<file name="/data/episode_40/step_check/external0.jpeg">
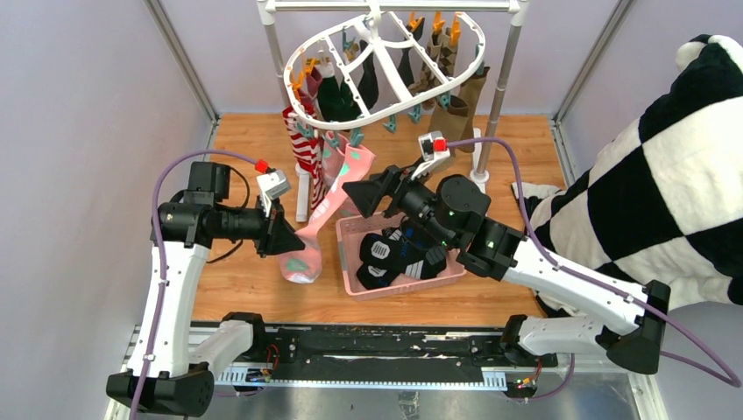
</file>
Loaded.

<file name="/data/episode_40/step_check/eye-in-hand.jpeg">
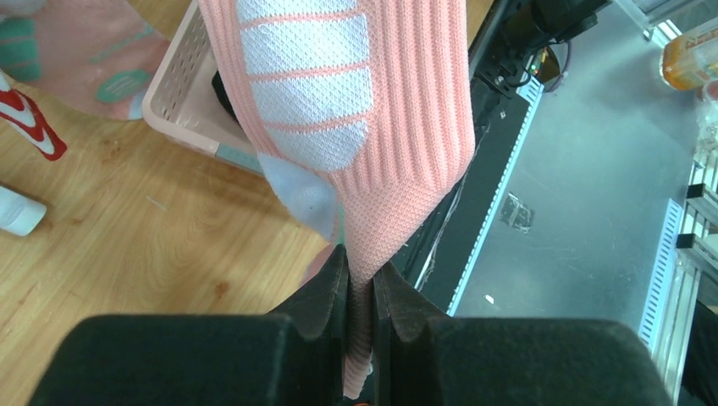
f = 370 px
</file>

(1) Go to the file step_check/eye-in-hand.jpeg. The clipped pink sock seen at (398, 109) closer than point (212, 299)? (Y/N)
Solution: Y
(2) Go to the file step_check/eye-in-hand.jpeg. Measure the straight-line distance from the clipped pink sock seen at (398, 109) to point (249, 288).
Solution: 319 millimetres
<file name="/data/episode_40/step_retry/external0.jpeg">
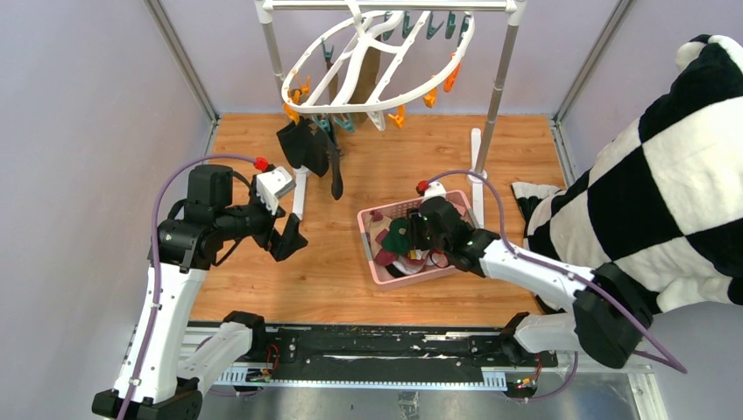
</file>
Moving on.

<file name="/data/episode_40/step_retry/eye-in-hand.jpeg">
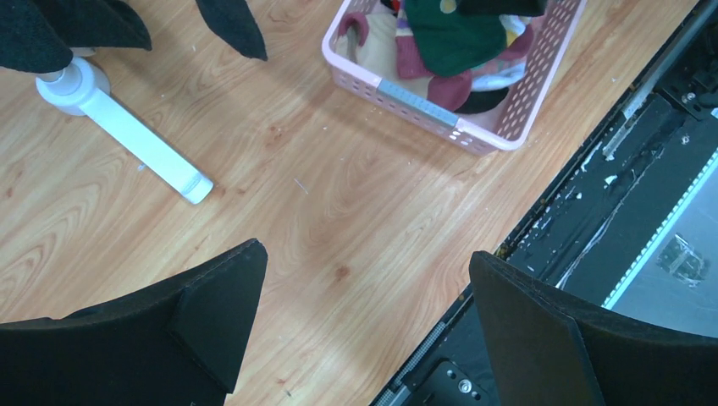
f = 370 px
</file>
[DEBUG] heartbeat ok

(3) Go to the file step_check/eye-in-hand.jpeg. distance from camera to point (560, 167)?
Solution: 568 millimetres
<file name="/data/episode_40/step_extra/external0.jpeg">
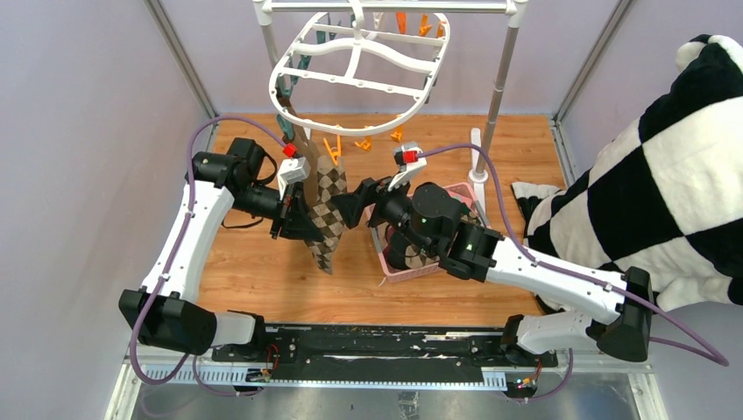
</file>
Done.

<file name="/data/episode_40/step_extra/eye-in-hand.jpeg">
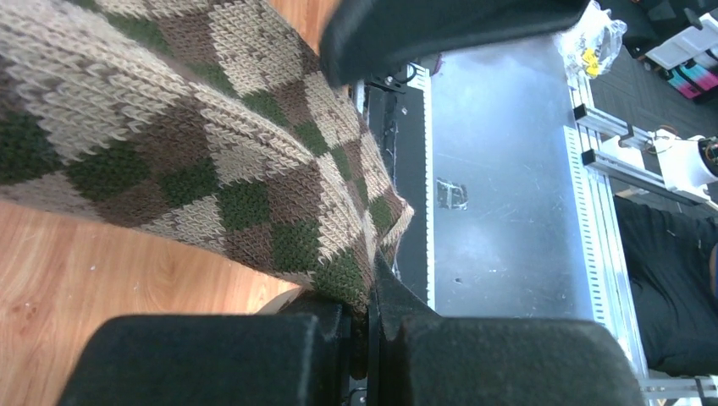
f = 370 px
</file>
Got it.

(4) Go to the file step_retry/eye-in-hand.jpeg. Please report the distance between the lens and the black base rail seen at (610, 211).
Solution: 425 millimetres
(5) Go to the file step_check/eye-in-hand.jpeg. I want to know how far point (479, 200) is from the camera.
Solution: 498 millimetres
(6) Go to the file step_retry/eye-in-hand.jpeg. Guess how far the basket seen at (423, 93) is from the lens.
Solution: 382 millimetres
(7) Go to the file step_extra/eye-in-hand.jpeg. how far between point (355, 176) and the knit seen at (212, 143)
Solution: 51 millimetres
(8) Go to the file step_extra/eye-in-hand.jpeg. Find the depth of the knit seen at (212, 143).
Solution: 74 millimetres
